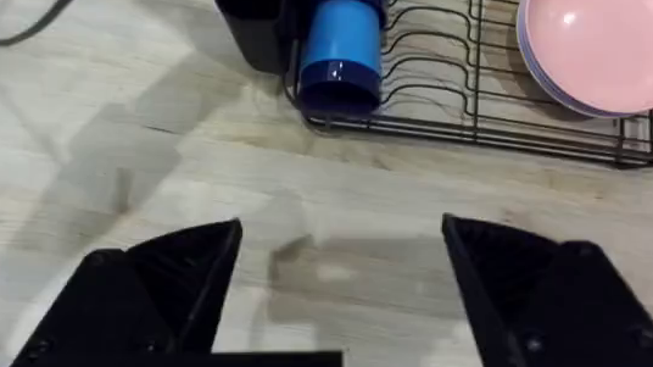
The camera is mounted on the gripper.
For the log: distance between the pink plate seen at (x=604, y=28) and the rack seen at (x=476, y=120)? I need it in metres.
0.162 metres
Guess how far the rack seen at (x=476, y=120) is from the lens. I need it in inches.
18.5 inches
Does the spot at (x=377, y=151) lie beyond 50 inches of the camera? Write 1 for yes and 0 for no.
0
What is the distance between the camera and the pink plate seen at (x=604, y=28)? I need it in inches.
18.1 inches
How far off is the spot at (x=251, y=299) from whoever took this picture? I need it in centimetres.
42.5 centimetres
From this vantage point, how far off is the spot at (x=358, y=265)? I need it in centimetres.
43.6 centimetres
